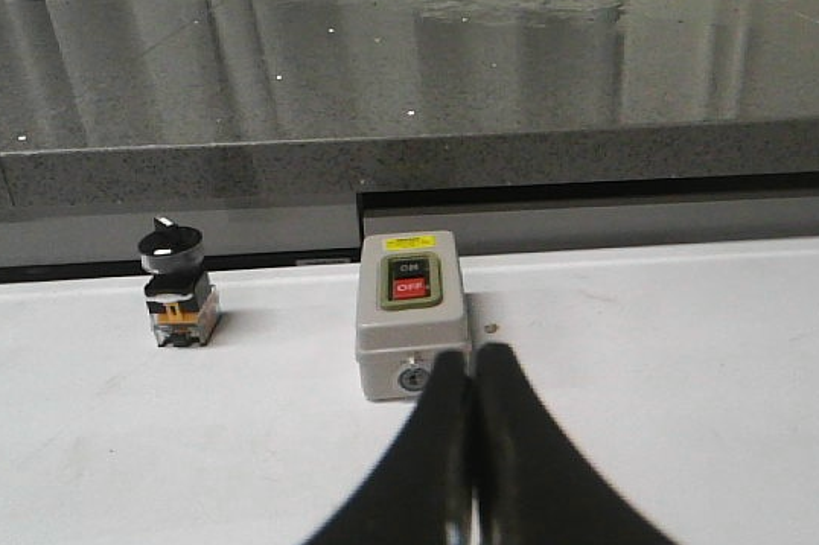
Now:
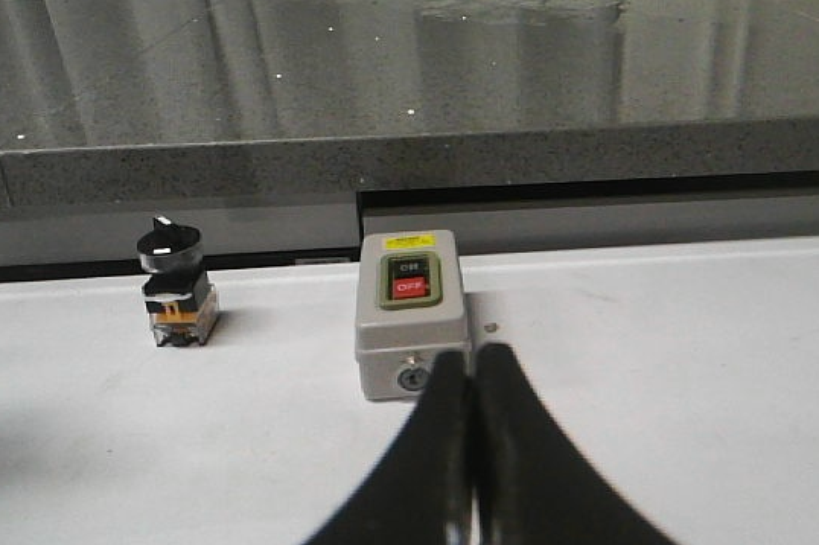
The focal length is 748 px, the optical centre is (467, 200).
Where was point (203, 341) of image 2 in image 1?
[204, 342]
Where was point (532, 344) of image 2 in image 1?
[532, 345]
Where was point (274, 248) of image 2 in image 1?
[275, 249]
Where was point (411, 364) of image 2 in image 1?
[411, 364]
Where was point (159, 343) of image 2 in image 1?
[160, 343]
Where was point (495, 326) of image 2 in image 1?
[495, 327]
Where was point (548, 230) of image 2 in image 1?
[548, 231]
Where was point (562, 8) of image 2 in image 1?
[562, 9]
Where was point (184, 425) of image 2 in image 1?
[185, 425]
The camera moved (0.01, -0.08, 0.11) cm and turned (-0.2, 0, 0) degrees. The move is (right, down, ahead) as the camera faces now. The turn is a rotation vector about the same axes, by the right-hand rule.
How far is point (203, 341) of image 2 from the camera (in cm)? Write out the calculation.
Match in image 1: (204, 342)
Lens distortion: small
With the camera's turn undone = (204, 342) rotated by (0.2, 0, 0) degrees = (204, 339)
Disparity in y = 339 - 341 = -2 px, too small to triangulate
Depth by eye ≈ 45.2 cm
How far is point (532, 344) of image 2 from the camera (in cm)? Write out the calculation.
Match in image 1: (532, 345)
Lens distortion: small
With the camera's turn undone = (532, 345) rotated by (0.2, 0, 0) degrees = (532, 342)
Disparity in y = 342 - 344 = -2 px, too small to triangulate
Depth by eye ≈ 44.4 cm
